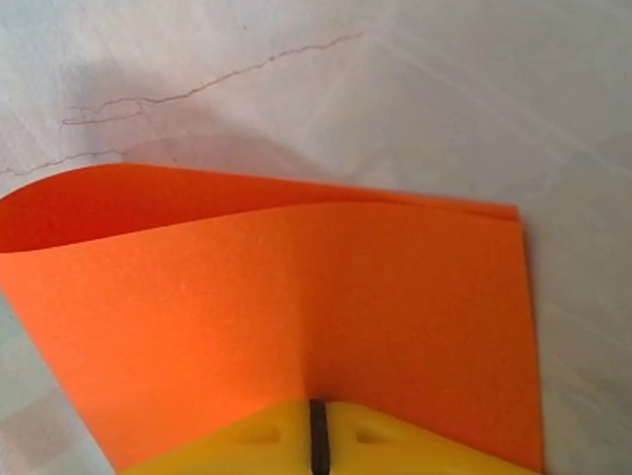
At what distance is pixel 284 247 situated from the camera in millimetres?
77

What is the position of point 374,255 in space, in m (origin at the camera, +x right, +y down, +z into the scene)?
(0.007, 0.002, 0.070)

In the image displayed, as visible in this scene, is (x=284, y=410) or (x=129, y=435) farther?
(x=129, y=435)

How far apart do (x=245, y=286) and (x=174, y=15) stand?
0.04 meters

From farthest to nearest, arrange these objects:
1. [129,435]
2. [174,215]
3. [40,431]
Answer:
[40,431] > [129,435] > [174,215]

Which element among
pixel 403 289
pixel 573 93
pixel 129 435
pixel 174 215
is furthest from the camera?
pixel 129 435

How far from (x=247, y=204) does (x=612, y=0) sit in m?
0.05

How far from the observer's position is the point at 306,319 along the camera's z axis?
82mm

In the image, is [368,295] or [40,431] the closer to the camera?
[368,295]

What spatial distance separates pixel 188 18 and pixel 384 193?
0.04m

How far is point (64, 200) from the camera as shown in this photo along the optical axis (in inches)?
4.15

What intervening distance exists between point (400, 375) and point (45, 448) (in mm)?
205

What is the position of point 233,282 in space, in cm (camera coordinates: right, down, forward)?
(-1.1, 0.6, 8.5)

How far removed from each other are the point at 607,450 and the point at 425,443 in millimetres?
21

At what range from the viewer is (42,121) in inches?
4.78

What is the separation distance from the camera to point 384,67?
61mm

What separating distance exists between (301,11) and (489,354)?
0.04 meters

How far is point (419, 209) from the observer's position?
2.51 inches

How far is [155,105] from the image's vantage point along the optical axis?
3.62 inches

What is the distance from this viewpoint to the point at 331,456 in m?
0.07

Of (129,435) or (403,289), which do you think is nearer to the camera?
(403,289)

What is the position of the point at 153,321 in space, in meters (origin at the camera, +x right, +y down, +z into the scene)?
(-0.025, 0.013, 0.096)

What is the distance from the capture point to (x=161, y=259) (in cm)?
8.8
